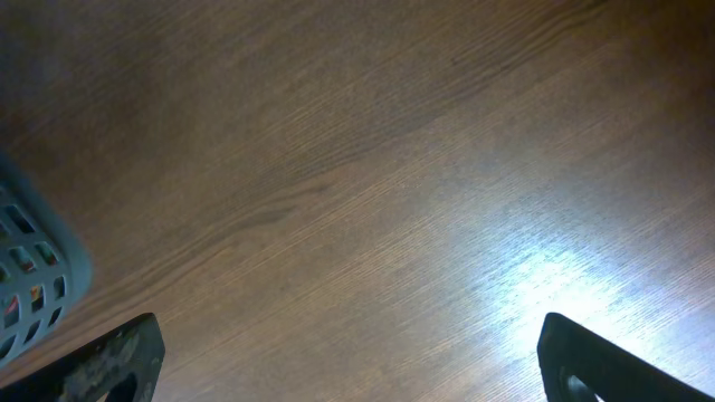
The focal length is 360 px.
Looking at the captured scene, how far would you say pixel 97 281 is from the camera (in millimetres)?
331

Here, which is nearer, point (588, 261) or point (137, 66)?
point (137, 66)

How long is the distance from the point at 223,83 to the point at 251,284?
0.597 feet

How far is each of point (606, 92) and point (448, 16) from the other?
0.158 meters

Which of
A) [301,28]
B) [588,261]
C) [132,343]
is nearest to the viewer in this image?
[132,343]

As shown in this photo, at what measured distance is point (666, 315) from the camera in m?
0.346

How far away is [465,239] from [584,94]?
0.168m

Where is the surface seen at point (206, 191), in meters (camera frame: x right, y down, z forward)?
(-0.133, -0.008, 0.325)

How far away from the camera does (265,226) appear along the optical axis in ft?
1.080

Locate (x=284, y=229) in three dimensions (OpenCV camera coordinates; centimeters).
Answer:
(-6.4, 2.7, 33.0)

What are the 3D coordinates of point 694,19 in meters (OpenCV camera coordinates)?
(0.300, -0.159, 0.319)

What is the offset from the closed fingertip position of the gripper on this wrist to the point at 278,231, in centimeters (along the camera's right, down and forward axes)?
(-6.9, -0.6, 23.5)

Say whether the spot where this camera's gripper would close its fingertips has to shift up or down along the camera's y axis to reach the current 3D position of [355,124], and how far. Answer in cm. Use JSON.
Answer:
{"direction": "up", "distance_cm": 10.2}

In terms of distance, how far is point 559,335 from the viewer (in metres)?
0.086

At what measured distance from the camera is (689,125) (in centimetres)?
32.7

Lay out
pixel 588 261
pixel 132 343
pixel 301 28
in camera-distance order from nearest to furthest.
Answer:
pixel 132 343 → pixel 301 28 → pixel 588 261

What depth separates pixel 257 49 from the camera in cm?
31.4

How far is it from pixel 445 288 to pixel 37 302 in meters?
0.322

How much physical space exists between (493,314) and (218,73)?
0.333m

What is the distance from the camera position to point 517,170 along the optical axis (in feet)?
1.078

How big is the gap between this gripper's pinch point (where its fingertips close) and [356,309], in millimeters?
253

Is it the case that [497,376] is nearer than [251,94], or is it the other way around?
[251,94]

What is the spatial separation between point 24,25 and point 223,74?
173 mm

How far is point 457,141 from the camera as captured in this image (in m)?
0.325

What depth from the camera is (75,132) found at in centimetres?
31.7

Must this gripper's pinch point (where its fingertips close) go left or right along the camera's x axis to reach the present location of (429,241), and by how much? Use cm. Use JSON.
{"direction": "right", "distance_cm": 6.9}

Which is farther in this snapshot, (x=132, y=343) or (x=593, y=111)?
(x=593, y=111)
